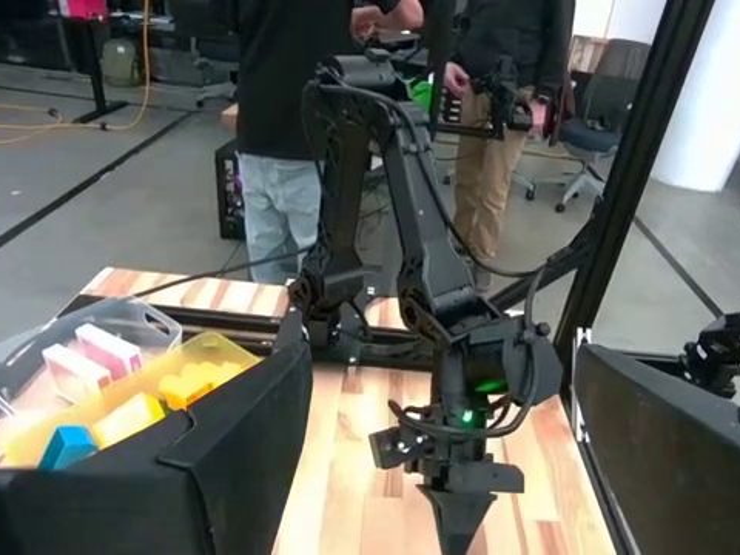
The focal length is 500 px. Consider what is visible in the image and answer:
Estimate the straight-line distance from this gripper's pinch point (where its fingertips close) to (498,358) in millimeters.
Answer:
337

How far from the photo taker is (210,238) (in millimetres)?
2765

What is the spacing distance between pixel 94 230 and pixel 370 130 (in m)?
2.70

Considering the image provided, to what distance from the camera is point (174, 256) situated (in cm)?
258.1

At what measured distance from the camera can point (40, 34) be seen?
15.692ft

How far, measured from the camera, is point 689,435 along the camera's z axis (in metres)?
0.07

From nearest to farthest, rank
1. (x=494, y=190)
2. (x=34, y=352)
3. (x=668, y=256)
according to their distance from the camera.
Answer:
1. (x=34, y=352)
2. (x=494, y=190)
3. (x=668, y=256)

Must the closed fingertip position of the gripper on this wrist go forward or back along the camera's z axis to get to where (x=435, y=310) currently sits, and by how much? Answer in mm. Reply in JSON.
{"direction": "forward", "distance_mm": 371}

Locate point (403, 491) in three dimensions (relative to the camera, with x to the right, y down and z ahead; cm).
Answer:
(3.9, 24.5, 56.8)

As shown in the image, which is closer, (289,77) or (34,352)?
(34,352)

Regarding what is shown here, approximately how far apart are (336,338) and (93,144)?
385.8cm

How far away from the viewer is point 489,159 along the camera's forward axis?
1.96m

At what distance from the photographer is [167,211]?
9.862ft

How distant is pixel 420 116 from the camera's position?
1.601 feet

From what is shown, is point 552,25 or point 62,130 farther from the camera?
point 62,130

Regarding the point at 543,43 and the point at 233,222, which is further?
the point at 233,222

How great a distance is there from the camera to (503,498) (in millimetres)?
565

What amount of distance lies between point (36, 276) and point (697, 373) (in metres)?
2.59

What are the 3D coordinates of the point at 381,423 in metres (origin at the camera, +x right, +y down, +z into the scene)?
(0.016, 0.191, 0.653)

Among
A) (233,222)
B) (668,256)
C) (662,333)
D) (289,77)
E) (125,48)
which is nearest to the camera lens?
(289,77)

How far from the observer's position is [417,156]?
48.5cm

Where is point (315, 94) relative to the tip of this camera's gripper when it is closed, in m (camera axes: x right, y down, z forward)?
(-0.074, -0.210, 0.418)

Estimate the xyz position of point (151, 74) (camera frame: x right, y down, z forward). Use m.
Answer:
(-2.103, -1.964, 4.979)

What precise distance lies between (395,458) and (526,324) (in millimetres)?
168

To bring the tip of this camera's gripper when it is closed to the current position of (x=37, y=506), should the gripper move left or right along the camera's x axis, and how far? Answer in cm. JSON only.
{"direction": "left", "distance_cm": 4.2}

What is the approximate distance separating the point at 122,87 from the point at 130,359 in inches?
202.63

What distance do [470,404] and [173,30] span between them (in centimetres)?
485.2
